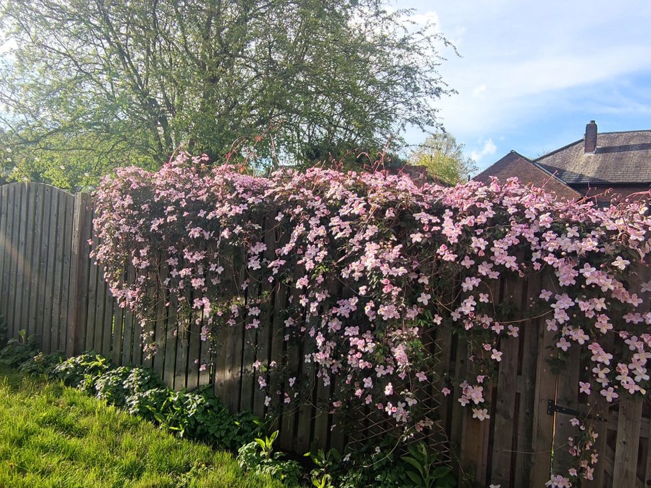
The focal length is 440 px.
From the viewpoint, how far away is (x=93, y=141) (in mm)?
9961

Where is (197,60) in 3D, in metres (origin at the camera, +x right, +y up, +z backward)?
(-2.67, 3.85, -9.30)

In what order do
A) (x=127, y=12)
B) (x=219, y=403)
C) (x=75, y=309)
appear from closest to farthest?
(x=219, y=403) → (x=75, y=309) → (x=127, y=12)

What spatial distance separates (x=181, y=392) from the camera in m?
3.64

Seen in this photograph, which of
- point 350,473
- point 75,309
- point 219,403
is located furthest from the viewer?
point 75,309

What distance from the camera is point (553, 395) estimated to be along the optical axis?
244cm

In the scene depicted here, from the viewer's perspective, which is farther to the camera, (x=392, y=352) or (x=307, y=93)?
(x=307, y=93)

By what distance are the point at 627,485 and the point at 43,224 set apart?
5.81 metres

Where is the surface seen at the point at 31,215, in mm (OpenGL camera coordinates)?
(-3528, 340, -5320)

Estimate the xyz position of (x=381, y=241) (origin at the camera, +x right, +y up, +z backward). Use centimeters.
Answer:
(32, 1, -251)

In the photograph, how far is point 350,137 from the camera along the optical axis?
10258mm

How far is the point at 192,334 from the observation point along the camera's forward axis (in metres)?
3.76

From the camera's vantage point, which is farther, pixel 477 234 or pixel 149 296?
pixel 149 296

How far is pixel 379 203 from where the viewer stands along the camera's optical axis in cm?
261

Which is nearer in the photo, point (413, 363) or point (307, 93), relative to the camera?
point (413, 363)

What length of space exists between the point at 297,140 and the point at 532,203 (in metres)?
7.95

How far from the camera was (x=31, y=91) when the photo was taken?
939 centimetres

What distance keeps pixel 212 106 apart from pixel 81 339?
5.42 m

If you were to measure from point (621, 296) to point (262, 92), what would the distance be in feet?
27.0

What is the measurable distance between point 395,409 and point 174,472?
1491mm

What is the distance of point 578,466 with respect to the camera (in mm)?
2260

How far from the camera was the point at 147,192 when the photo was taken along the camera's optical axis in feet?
12.8

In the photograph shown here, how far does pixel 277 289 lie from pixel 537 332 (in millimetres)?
1717
